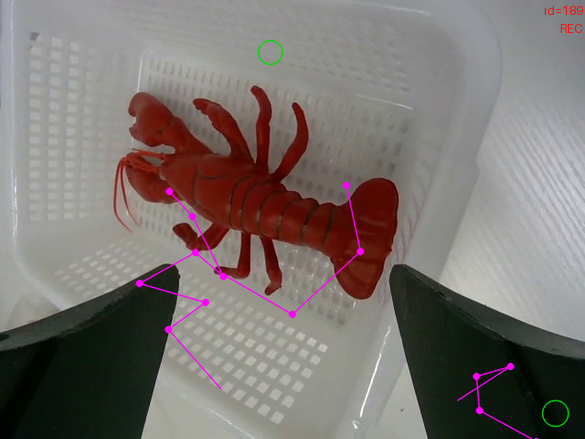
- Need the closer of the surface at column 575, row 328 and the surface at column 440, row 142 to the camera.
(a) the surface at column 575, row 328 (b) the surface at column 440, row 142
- b
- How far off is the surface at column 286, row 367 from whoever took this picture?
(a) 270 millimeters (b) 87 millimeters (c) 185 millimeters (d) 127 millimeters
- a
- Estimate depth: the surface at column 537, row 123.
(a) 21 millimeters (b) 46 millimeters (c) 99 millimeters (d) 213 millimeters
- d
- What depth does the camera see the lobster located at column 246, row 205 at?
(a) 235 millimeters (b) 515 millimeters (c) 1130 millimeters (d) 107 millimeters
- a
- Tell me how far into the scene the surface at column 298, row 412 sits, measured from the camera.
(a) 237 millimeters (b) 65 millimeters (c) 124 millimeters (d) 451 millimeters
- a
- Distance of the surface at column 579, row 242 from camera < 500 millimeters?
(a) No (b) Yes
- b
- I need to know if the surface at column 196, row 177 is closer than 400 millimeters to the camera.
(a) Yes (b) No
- a
